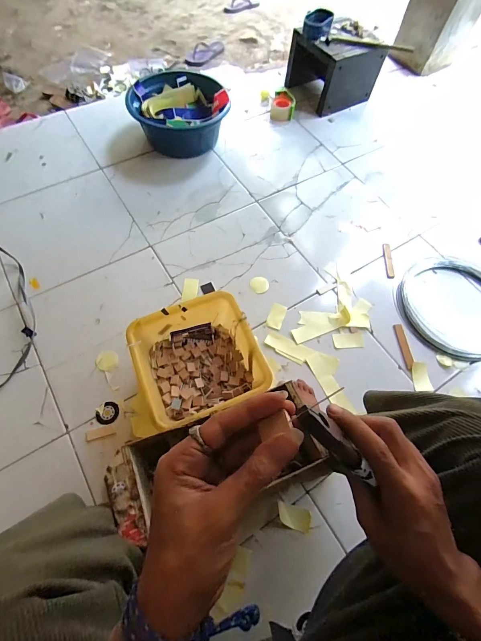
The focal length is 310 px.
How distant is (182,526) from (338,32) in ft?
5.118

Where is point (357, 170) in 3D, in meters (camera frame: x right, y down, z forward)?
(0.425, -0.548, 1.140)

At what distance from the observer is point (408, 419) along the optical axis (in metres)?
0.381

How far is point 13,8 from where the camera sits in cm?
162.3

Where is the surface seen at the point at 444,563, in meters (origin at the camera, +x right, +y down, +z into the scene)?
(0.159, 0.189, 0.243)

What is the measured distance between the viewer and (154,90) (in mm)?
1100

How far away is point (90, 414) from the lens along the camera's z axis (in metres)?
0.743

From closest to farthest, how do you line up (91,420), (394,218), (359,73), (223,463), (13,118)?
1. (223,463)
2. (91,420)
3. (394,218)
4. (359,73)
5. (13,118)

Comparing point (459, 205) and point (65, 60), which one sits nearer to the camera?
point (459, 205)

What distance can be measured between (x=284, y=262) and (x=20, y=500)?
860mm

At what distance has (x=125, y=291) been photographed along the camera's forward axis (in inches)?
34.95

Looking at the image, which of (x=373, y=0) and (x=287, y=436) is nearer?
(x=287, y=436)

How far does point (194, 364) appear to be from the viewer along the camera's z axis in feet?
2.516

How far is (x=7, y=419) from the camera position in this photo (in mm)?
724

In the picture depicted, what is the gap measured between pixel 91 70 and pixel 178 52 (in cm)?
40.9

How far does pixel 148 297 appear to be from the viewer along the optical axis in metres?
0.887

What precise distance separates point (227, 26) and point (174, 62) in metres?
0.399

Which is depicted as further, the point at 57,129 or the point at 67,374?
the point at 57,129

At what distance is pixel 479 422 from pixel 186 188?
1025mm

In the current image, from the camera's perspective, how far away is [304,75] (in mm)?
1188

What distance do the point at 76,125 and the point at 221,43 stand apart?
89.8 cm

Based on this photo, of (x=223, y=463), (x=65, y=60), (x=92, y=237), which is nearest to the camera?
(x=223, y=463)

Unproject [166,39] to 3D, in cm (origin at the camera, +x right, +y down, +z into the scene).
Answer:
(-36.3, -137.0, 152.4)
